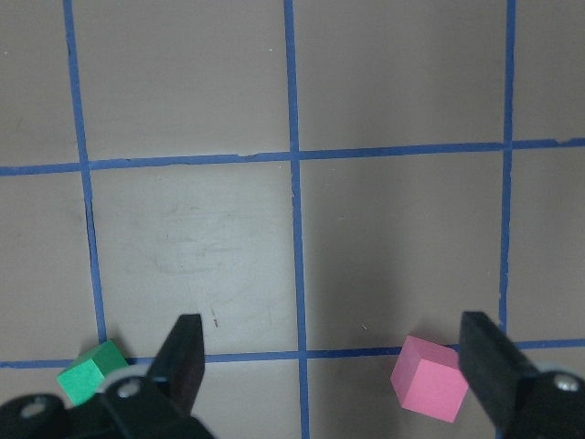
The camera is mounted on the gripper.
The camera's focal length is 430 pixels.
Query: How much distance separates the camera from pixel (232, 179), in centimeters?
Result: around 48.2 centimeters
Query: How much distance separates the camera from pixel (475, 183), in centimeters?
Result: around 48.3 centimeters
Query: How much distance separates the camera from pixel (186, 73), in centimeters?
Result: around 46.6 centimeters
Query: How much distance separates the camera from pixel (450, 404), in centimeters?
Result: around 45.6 centimeters
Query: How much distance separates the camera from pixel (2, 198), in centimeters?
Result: around 48.5 centimeters
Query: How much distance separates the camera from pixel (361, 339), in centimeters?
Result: around 50.8 centimeters
